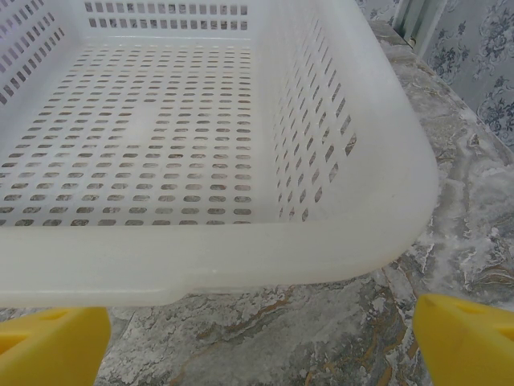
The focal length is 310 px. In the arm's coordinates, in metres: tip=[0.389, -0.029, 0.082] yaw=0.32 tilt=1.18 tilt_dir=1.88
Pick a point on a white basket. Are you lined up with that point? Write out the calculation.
White basket: pixel (207, 112)
Where the gripper would land, going straight down: (261, 312)
Error right in the picture ≈ -0.038 m
Error up in the picture ≈ 0.183 m
Picture right, in the arm's axes = (cos(yaw), sin(yaw)) = (cos(0.32), sin(0.32)) = (0.949, 0.315)
Picture up, in the arm's axes = (-sin(yaw), cos(yaw)) = (-0.315, 0.949)
Move = error right × picture right + error up × picture up = -0.038 × (0.949, 0.315) + 0.183 × (-0.315, 0.949) = (-0.094, 0.162) m
New position = tip + move = (0.389, -0.029) + (-0.094, 0.162) = (0.295, 0.133) m
Distance to move = √((-0.094)² + 0.162²) = 0.187 m
Lined up (within 0.02 m)? 0.187 ≥ 0.02, so no
